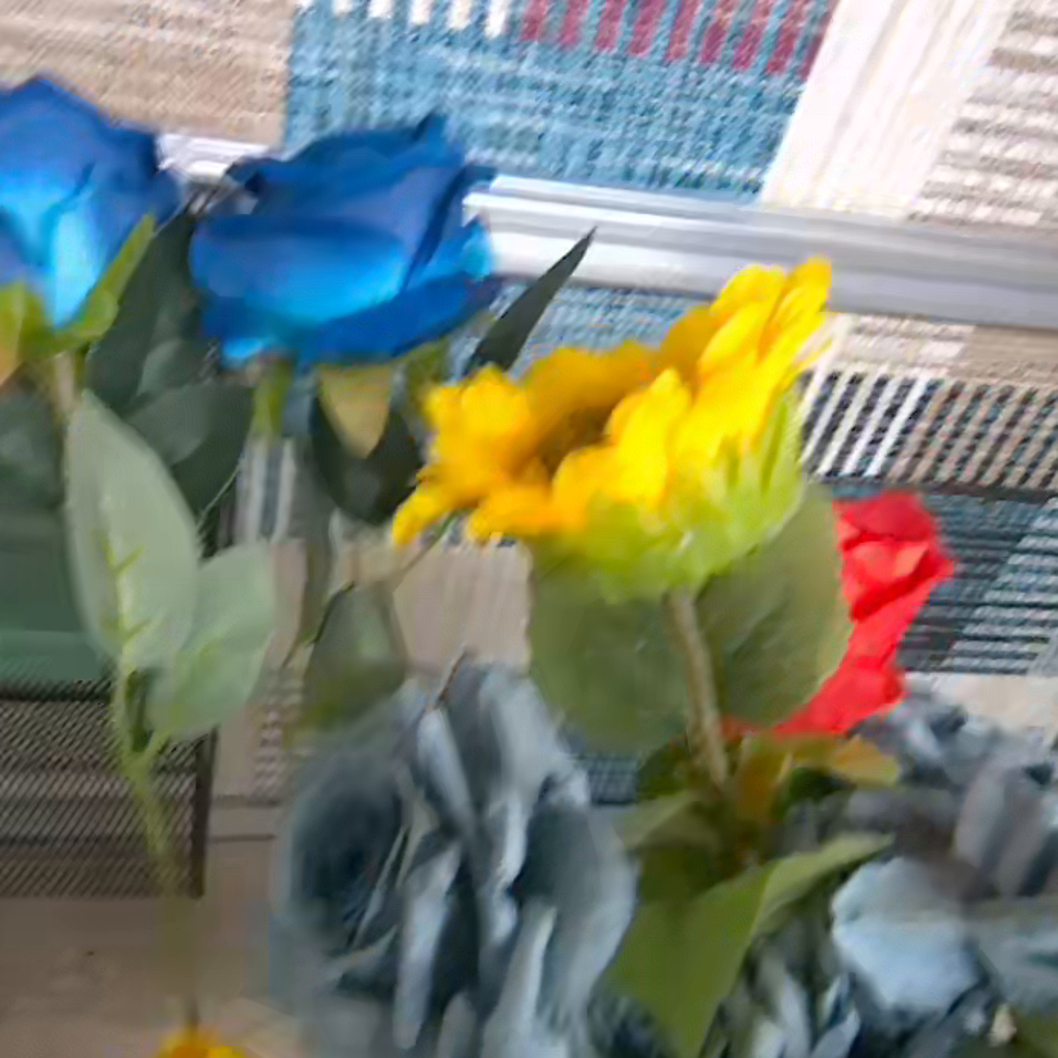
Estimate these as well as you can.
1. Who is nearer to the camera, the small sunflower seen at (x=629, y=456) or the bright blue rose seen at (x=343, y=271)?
The small sunflower.
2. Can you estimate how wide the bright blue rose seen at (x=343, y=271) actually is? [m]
0.062 meters.
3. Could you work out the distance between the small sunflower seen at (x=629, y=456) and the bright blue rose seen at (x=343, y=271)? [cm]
7.7 centimeters.
